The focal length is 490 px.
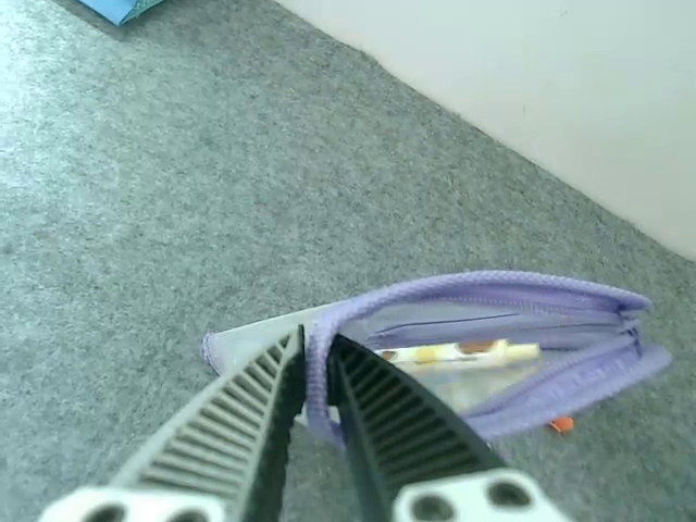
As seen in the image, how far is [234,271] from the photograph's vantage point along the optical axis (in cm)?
33.0

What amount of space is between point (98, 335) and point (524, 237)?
13.81 inches

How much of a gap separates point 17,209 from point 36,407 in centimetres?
12.1

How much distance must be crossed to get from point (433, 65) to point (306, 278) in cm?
25.7

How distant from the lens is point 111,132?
0.346 m

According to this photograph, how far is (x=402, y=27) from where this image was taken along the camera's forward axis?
0.451 metres

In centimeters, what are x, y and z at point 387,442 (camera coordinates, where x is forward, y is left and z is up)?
(9.3, -0.8, -3.4)

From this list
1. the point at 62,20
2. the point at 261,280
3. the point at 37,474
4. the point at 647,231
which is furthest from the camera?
the point at 647,231

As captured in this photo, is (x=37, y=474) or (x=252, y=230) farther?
(x=252, y=230)

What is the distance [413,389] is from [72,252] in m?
0.265

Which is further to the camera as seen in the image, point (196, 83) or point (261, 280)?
point (196, 83)

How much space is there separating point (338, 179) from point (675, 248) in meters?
0.375

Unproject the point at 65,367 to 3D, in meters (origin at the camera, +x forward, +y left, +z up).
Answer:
(0.269, 0.153, -0.058)

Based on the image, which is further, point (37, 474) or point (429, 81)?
point (429, 81)

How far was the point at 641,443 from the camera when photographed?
38.6 cm

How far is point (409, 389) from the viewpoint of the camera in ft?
0.351

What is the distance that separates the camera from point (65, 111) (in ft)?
1.116

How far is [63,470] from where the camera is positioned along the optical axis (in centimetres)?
24.7

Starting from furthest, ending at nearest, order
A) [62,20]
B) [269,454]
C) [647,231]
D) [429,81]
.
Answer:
[647,231]
[429,81]
[62,20]
[269,454]

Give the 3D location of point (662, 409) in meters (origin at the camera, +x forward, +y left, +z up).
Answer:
(0.410, -0.264, -0.124)

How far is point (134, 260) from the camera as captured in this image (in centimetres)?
30.9

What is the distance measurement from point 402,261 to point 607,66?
0.241 metres

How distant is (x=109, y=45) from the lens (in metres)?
0.379
